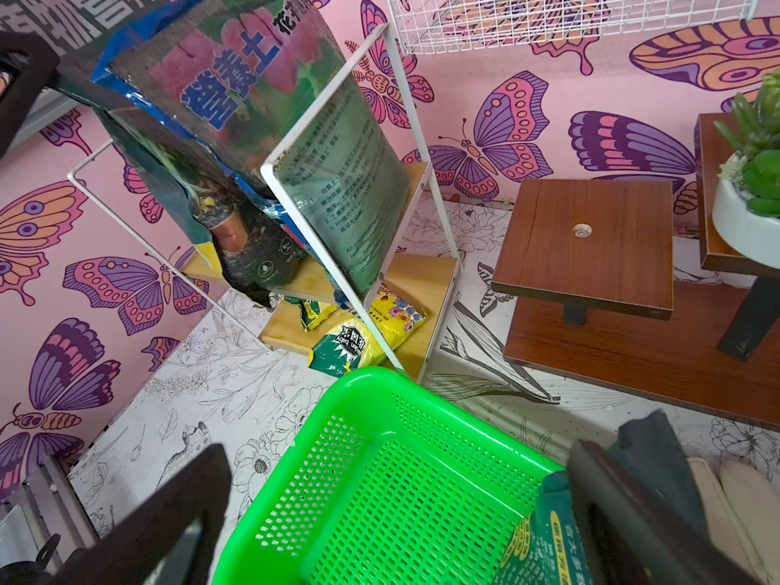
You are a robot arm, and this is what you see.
Question: I'm the arm. In my wrist camera, how far is the green basket near column 396, row 495 above or below where I'm pointing? Round it. Reply in plain English.
Answer: The up/down offset of the green basket near column 396, row 495 from the tool axis, in the gripper's frame, is 32 cm down.

Question: The small yellow-green packet near column 347, row 350: still ahead of the fingertips after they advance 20 cm in the direction they face?
Answer: yes

Question: Lateral shift needed to align the end effector with the small yellow-green packet near column 347, row 350? Round it. Reply in plain English.
Answer: Centering the tool tip on the small yellow-green packet near column 347, row 350 calls for a sideways translation of 8 cm left.

